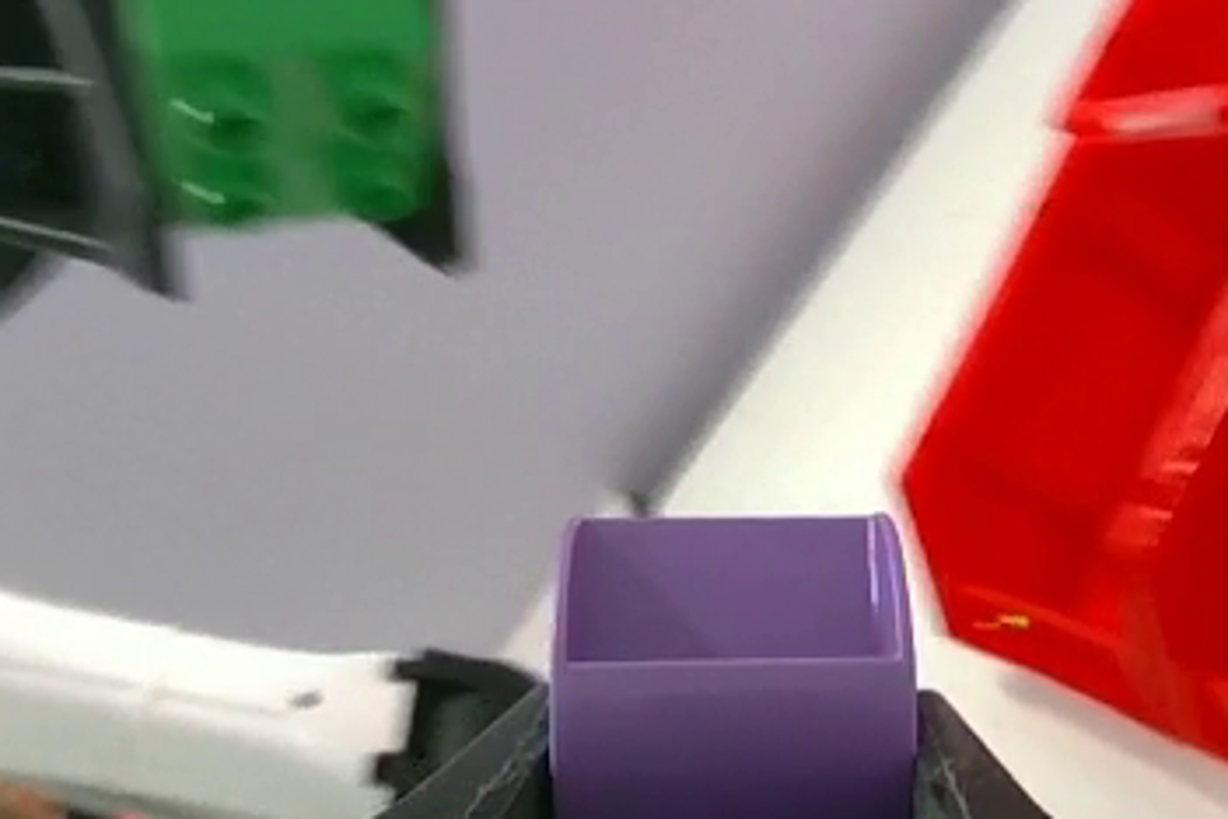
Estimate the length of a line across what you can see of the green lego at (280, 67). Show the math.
Real span ≈ 3.7 cm
Endpoints: (137, 70), (434, 64)
Span in the image = √((434 - 137)² + (70 - 64)²) = 297 px
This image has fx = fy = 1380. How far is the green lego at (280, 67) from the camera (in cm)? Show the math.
Distance from the camera = focal length × real span / span in the image = 1380 × 3.7 / 297 = 17.2 cm
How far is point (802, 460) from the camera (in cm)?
70.1
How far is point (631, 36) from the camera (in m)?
0.725
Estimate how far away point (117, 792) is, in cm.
49.7
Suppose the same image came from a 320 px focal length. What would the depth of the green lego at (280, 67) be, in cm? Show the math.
Distance from the camera = focal length × real span / span in the image = 320 × 3.7 / 297 = 4.0 cm
